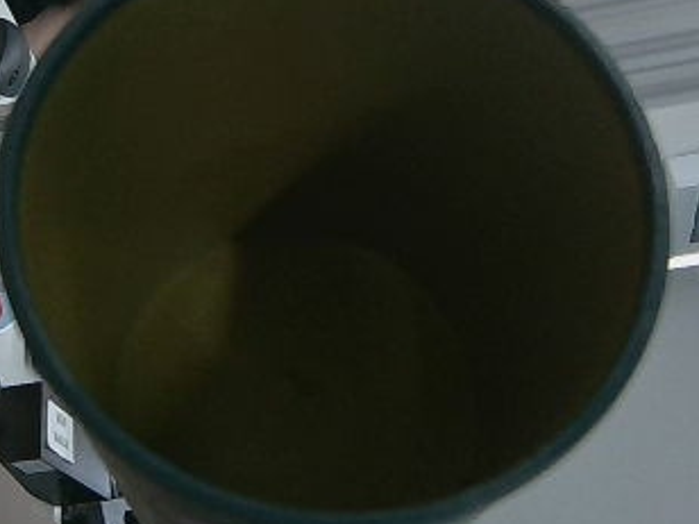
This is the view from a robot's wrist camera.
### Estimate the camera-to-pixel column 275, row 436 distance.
About 18.3 centimeters.

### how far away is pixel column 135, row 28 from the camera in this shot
About 12.7 centimeters.

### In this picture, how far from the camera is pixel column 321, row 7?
About 13.7 centimeters.

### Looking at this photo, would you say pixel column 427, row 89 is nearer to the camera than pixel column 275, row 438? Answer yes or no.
Yes.

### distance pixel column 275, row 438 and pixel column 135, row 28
About 8.2 centimeters.

